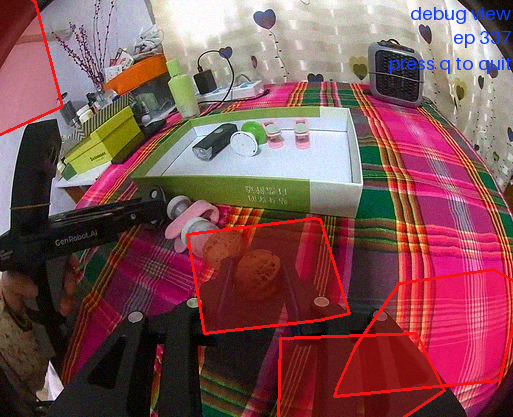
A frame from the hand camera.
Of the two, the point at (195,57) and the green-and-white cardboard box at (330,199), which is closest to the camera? the green-and-white cardboard box at (330,199)
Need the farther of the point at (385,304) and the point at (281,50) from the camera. the point at (281,50)
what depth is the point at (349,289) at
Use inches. 4.3 in
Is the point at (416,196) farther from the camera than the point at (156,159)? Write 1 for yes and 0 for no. 0
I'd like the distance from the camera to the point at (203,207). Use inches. 6.1 in
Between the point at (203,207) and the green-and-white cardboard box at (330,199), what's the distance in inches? 3.9 in
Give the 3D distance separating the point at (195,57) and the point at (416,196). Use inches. 27.7 in
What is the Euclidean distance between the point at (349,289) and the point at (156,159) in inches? 10.3 in
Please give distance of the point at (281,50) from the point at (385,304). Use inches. 23.4 in
